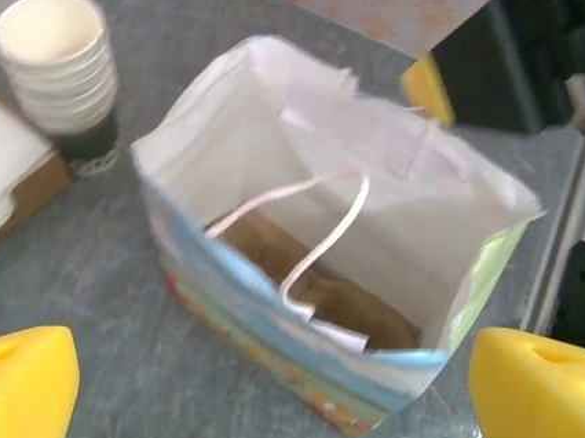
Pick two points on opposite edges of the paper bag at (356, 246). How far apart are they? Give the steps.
Real size ≈ 20.6 cm
Edges: (177, 103), (464, 333)
Apparent size = √((464 - 177)² + (333 - 103)²) = 368 px
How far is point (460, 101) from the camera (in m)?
0.238
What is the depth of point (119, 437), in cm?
45.3
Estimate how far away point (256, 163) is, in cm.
46.0
